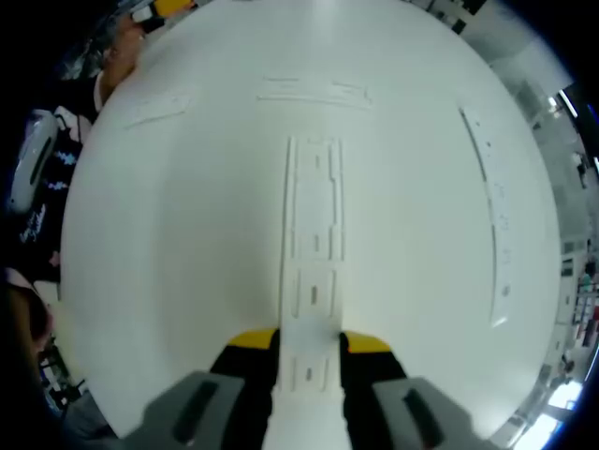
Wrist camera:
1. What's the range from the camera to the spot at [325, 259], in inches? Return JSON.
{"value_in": 4.9}
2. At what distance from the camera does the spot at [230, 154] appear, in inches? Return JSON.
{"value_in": 5.1}
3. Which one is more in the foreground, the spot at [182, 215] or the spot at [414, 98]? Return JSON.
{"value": "spot at [182, 215]"}
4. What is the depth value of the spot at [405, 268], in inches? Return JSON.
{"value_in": 5.2}
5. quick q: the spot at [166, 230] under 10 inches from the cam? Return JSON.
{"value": true}
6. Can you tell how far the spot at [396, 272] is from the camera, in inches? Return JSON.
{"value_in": 5.2}
